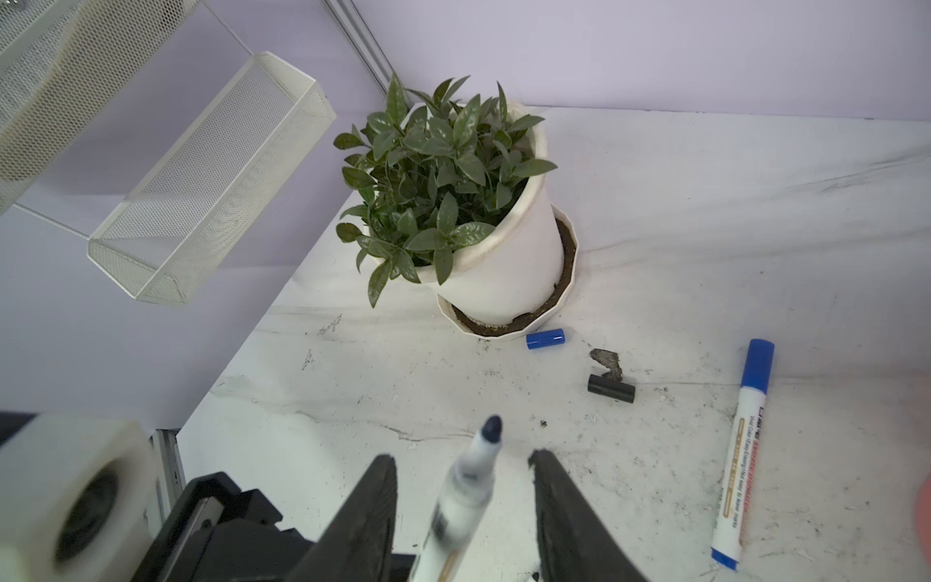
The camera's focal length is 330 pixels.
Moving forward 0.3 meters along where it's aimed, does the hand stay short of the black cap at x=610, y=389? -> no
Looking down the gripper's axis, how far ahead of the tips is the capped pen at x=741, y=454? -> about 0.076 meters
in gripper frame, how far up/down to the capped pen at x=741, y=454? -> down 0.099 meters
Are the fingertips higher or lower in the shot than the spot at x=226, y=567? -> higher
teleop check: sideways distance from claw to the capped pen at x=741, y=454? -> right 0.182 meters
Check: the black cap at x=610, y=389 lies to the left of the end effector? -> no
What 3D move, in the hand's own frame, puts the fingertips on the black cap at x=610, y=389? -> right 0.123 meters, down 0.103 meters, forward 0.135 meters
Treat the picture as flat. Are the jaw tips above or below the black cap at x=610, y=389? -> below
